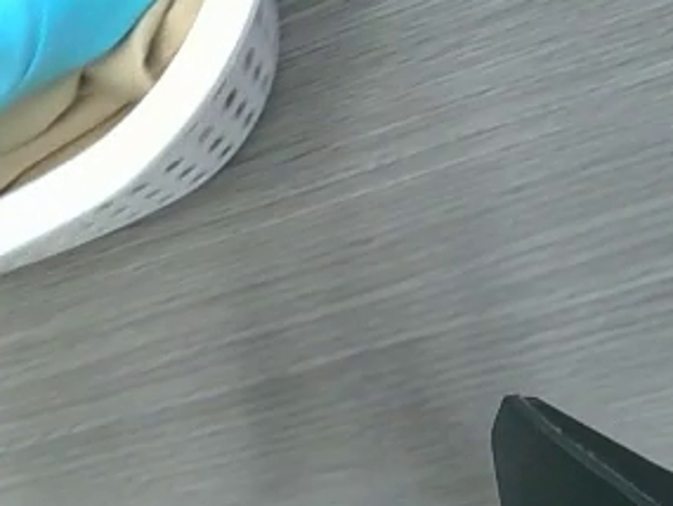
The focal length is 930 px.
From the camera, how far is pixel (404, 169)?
10.9in

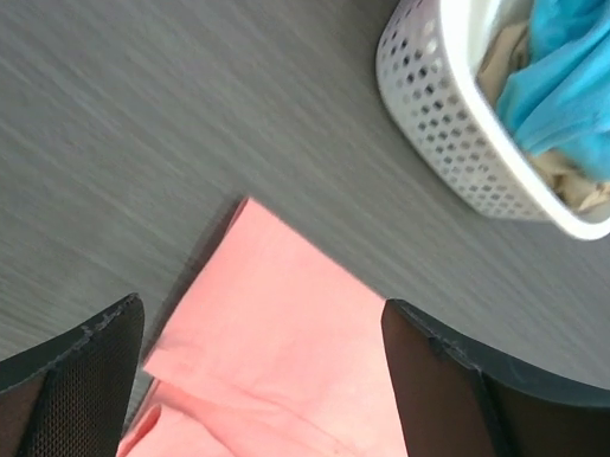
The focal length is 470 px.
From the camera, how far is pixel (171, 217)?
10.0in

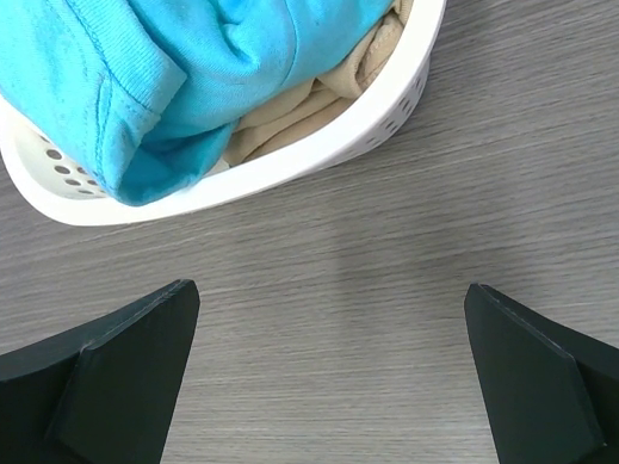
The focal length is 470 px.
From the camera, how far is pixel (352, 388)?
9.8in

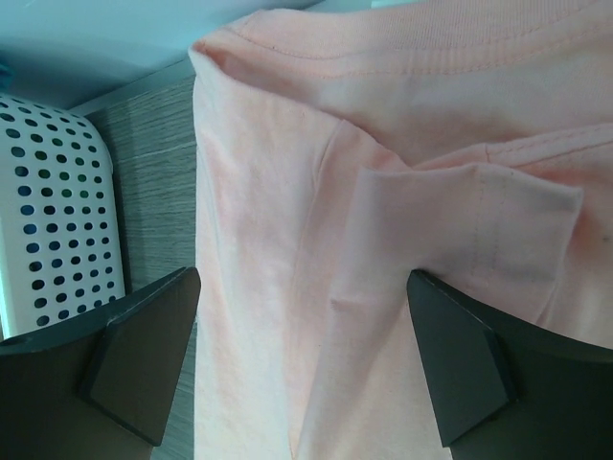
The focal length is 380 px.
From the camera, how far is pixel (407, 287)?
5.8in

